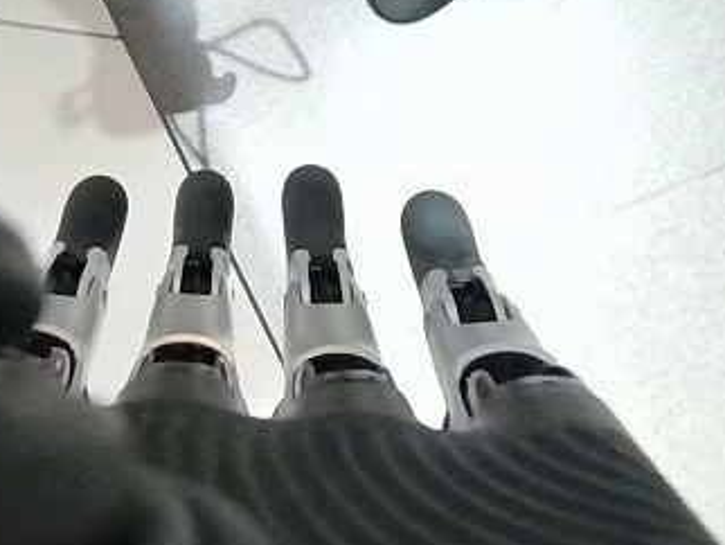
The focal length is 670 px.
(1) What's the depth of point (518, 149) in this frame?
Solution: approx. 56.4 cm
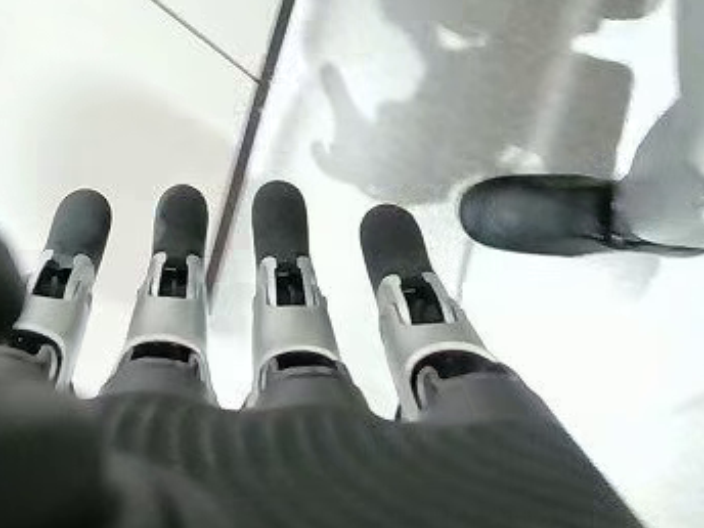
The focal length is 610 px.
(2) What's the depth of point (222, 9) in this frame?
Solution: approx. 41.0 cm
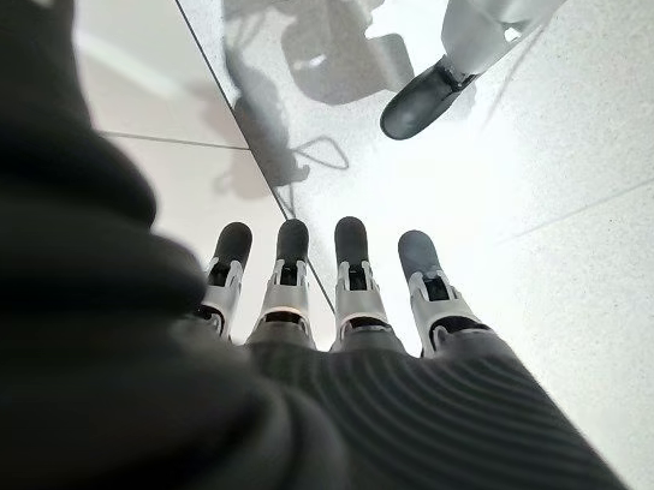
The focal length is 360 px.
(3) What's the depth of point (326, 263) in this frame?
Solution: approx. 58.1 cm
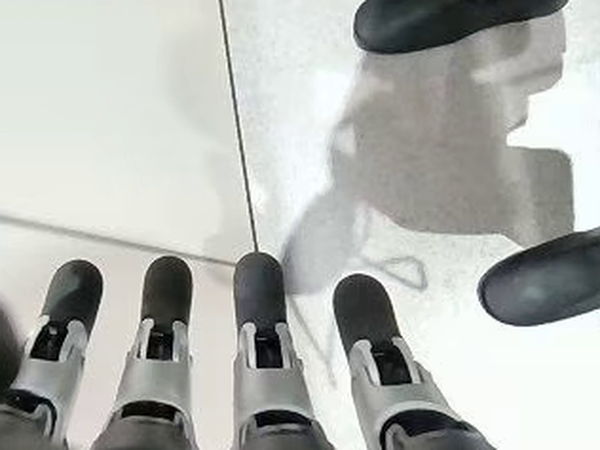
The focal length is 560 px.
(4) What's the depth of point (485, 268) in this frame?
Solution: approx. 52.4 cm
